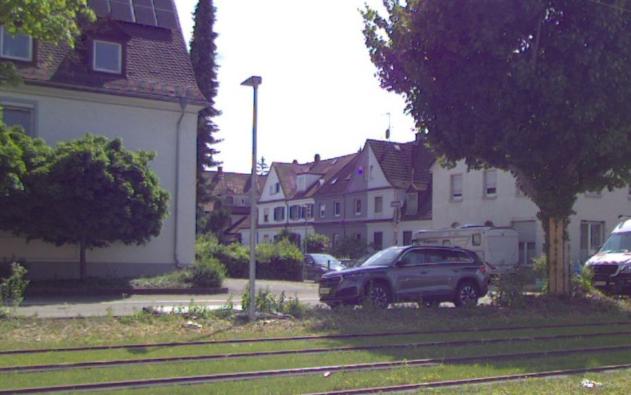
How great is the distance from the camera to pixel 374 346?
1012 cm

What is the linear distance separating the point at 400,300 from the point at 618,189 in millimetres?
26515

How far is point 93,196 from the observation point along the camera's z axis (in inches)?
822

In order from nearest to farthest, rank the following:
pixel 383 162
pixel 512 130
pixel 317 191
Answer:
pixel 512 130, pixel 383 162, pixel 317 191

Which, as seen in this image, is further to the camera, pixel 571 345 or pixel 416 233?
pixel 416 233

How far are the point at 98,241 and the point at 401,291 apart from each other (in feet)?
41.6

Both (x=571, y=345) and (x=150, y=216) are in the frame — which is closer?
(x=571, y=345)

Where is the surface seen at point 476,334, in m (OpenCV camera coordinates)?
(2.74, 2.23, 11.70)

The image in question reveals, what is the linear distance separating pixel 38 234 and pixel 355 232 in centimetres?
3539

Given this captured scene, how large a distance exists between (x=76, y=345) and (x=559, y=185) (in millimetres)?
14637

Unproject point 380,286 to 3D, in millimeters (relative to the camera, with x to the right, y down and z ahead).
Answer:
(1565, 2061, 16826)

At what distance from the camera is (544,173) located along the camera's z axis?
1964 cm

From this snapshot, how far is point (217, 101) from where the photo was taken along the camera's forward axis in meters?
37.1

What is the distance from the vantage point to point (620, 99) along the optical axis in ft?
59.1

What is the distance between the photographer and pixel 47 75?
23803 millimetres

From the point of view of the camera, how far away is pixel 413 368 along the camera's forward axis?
8.34 m

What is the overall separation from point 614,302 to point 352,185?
143 feet

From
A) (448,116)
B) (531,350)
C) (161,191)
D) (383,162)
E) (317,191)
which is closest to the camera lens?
(531,350)

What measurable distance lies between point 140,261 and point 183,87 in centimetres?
621

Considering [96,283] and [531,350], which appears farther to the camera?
[96,283]

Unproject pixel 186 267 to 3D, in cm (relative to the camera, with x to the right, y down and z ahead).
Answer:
(-423, 222, 2327)

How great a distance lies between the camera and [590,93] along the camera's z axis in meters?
17.6

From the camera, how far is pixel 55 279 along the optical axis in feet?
68.3
